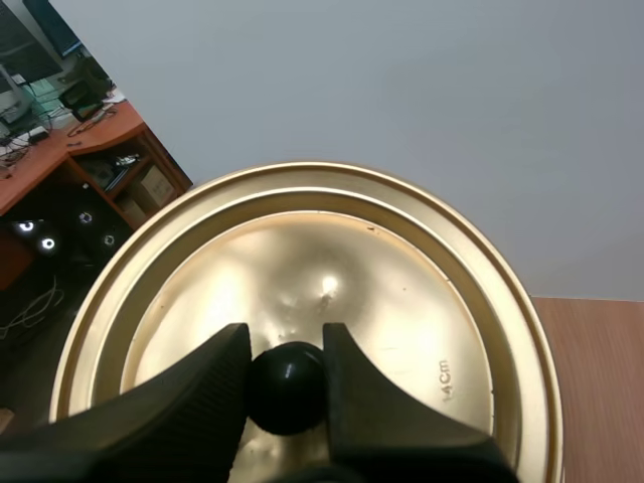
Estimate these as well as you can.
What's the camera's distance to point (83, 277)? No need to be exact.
8 feet
